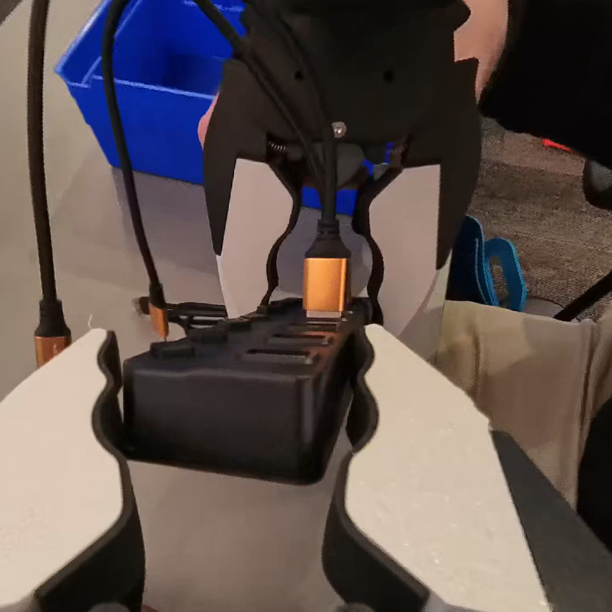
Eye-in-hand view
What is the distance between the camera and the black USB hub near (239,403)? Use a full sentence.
From the viewpoint of this photo, the black USB hub near (239,403) is 9.3 cm away.

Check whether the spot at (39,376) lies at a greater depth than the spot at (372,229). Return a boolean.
False

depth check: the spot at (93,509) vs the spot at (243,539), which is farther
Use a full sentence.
Between the spot at (243,539) and the spot at (93,509), the one that lies farther from the camera is the spot at (243,539).

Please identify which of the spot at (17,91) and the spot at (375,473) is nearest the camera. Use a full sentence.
In the depth comparison of the spot at (17,91) and the spot at (375,473), the closer one is the spot at (375,473).

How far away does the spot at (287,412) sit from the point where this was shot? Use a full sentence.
The spot at (287,412) lies at roughly 9.1 cm from the camera.

